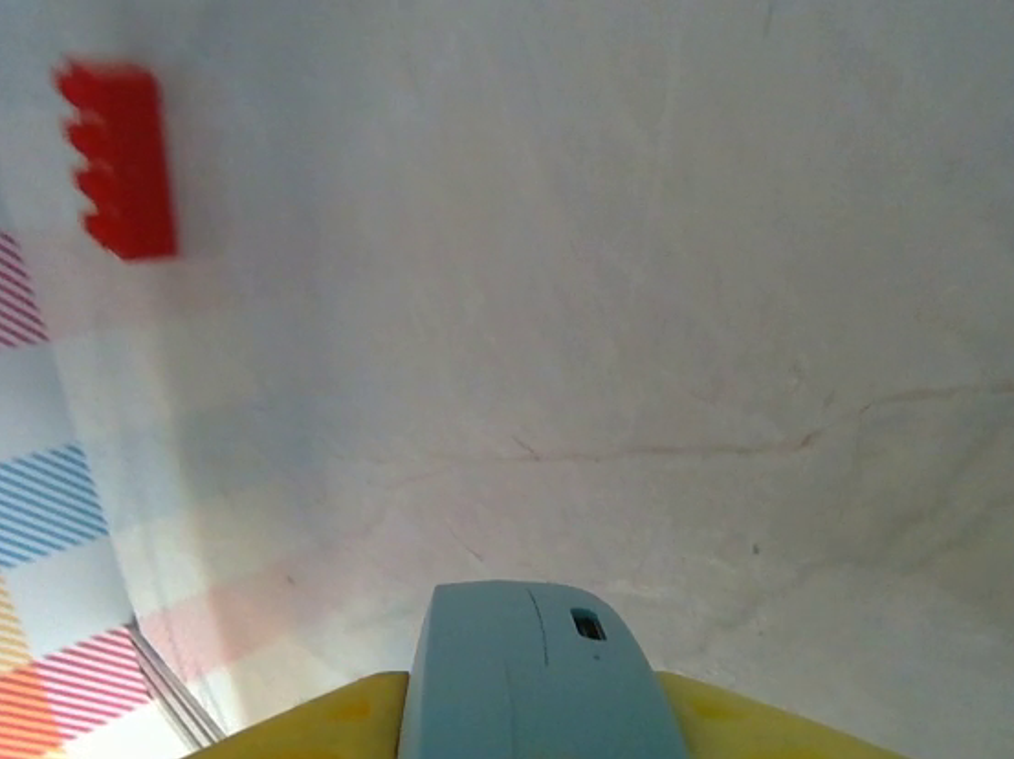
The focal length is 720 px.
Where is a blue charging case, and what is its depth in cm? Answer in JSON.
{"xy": [541, 717], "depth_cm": 6.9}
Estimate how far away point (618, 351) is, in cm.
12.6
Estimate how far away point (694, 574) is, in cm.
12.8
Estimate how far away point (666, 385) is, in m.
0.120
